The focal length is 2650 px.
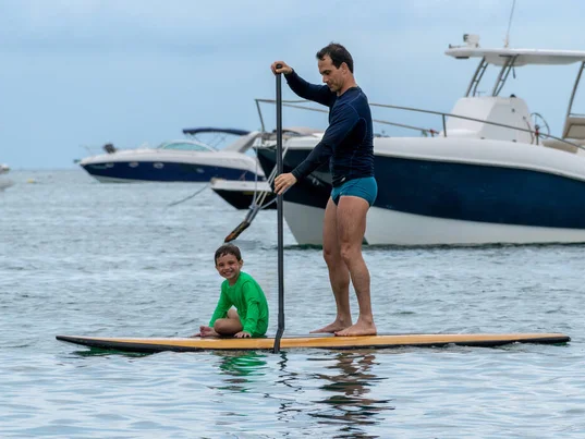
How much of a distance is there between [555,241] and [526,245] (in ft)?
2.15

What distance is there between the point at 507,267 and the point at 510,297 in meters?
7.70

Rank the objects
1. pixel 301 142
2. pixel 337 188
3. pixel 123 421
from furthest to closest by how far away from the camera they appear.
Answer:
pixel 301 142 → pixel 337 188 → pixel 123 421

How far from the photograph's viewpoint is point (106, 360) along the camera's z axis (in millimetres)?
19665

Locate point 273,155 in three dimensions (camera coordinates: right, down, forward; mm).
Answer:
(-322, -1118, 46061)

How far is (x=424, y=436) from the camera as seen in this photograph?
14.2m

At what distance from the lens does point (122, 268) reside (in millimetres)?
42611

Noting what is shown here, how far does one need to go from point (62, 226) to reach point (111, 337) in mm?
56979

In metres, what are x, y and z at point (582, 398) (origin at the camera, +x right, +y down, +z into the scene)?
(1.81, 1.11, 16.51)

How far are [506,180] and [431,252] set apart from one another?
184 centimetres

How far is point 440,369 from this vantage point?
18.5 meters

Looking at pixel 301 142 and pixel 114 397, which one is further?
pixel 301 142

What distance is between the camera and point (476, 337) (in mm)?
20695

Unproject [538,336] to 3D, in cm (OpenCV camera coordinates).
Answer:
(195, 93, 2103)

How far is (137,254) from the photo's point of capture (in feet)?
165

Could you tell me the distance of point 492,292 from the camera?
31.2 meters

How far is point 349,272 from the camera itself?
780 inches

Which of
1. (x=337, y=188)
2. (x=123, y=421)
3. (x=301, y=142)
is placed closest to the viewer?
(x=123, y=421)

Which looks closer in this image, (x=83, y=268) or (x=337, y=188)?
(x=337, y=188)

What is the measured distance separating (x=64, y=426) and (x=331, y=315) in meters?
12.2

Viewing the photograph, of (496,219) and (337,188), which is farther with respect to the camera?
(496,219)

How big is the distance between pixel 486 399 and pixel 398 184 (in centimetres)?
2580

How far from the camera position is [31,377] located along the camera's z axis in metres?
18.4
